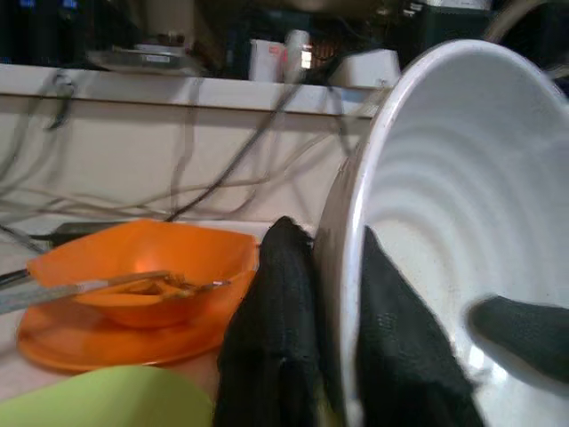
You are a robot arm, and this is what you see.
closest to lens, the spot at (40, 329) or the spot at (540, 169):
the spot at (540, 169)
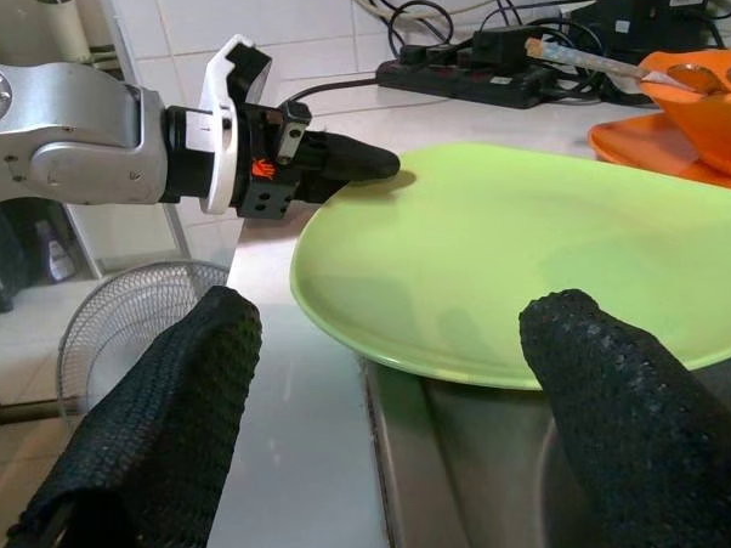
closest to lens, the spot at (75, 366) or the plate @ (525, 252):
the plate @ (525, 252)
